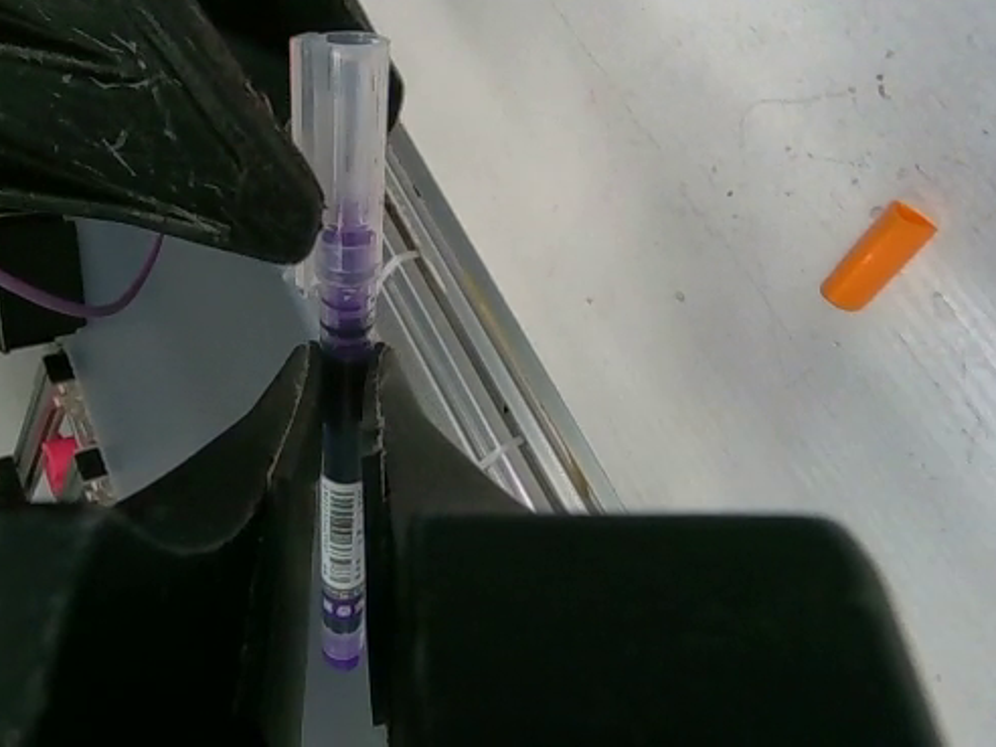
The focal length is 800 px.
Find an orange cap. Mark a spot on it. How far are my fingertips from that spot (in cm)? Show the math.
Where the fingertips would meet: pixel (349, 361), depth ≈ 14.9 cm
Orange cap: pixel (897, 235), depth ≈ 20.4 cm
Ahead = object depth - fingertip depth = 20.4 - 14.9 = 5.5 cm
Right of the fingertips ≈ 14.0 cm
Down from the fingertips ≈ -2.6 cm
Distance = √(ahead² + right² + down²) = √(5.5² + 14.0² + (-2.6)²) = 15.3 cm
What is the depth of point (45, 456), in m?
0.871
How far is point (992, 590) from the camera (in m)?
0.206
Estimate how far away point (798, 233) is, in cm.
23.3
